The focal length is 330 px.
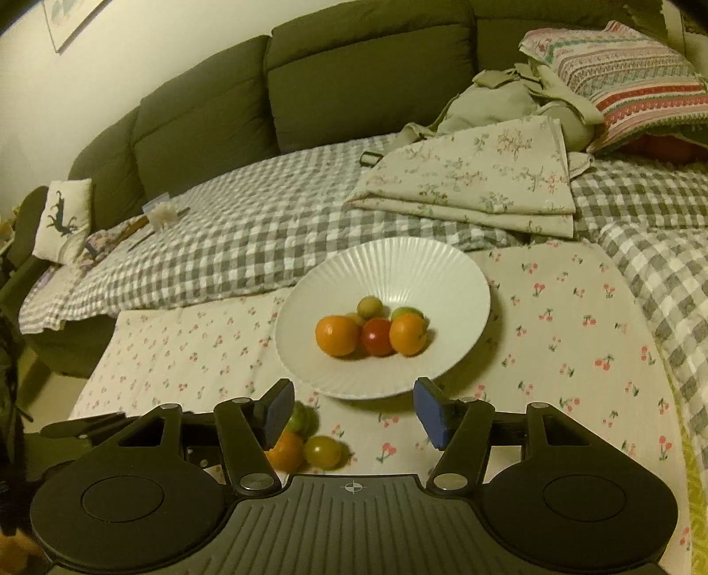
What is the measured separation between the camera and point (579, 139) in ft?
1.217

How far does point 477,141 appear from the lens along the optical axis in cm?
45.3

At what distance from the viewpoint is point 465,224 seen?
14.99 inches

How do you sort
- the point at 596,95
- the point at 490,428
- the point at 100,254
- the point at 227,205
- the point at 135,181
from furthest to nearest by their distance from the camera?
the point at 135,181 → the point at 100,254 → the point at 227,205 → the point at 596,95 → the point at 490,428

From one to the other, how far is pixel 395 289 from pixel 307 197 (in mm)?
248

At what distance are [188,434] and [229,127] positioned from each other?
0.998m

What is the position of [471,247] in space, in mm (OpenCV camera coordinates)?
(129, -66, 350)

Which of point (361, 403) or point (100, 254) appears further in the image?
point (100, 254)

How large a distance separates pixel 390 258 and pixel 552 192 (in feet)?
0.746

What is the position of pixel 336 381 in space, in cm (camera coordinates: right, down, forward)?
(-1.6, 6.4, 27.6)

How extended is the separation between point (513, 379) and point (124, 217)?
1.345 metres

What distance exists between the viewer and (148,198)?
3.270ft

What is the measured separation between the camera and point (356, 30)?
2.087 feet

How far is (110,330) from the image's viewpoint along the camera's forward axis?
61.9 centimetres

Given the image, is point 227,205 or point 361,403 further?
point 227,205

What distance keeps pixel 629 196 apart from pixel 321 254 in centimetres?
43.8

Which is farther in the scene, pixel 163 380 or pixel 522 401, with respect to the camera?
pixel 163 380

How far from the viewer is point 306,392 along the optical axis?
1.040 ft

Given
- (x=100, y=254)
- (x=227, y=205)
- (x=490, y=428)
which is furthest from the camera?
(x=100, y=254)

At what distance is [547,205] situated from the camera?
0.335 meters

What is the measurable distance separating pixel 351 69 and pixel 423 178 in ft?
1.684

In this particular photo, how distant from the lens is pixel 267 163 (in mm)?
800

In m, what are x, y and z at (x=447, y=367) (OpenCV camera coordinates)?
(0.070, 0.046, 0.242)
